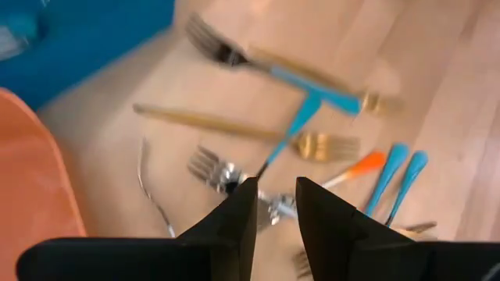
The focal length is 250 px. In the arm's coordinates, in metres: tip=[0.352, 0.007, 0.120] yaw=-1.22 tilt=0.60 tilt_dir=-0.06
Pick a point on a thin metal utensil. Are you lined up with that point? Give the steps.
Thin metal utensil: pixel (144, 145)
Spot straight below the gripper: (226, 190)
Offset right in the picture ≈ -0.073 m
Offset up in the picture ≈ 0.039 m
Picture right, in the arm's axes = (cos(yaw), sin(yaw)) = (cos(-1.22), sin(-1.22)) = (0.344, -0.939)
Picture up, in the arm's axes = (-sin(yaw), cos(yaw)) = (0.939, 0.344)
Move = offset right * picture right + offset up * picture up = -0.073 * (0.344, -0.939) + 0.039 * (0.939, 0.344) = (0.012, 0.082) m
Target = tip + move = (0.352, 0.007) + (0.012, 0.082) = (0.364, 0.089) m
Distance to move = sqrt(0.012^2 + 0.082^2) = 0.083 m
Lined up (within 0.02 m)? 0.083 >= 0.02, so no
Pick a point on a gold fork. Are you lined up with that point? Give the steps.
Gold fork: pixel (318, 147)
Spot straight below the gripper: (226, 190)
Offset right in the picture ≈ 0.095 m
Offset up in the picture ≈ 0.043 m
Picture right, in the arm's axes = (cos(yaw), sin(yaw)) = (cos(-1.22), sin(-1.22)) = (0.344, -0.939)
Picture up, in the arm's axes = (-sin(yaw), cos(yaw)) = (0.939, 0.344)
Move = offset right * picture right + offset up * picture up = 0.095 * (0.344, -0.939) + 0.043 * (0.939, 0.344) = (0.073, -0.074) m
Target = tip + move = (0.352, 0.007) + (0.073, -0.074) = (0.425, -0.067) m
Distance to move = sqrt(0.073^2 + (-0.074)^2) = 0.104 m
Lined up (within 0.02 m)? 0.104 >= 0.02, so no
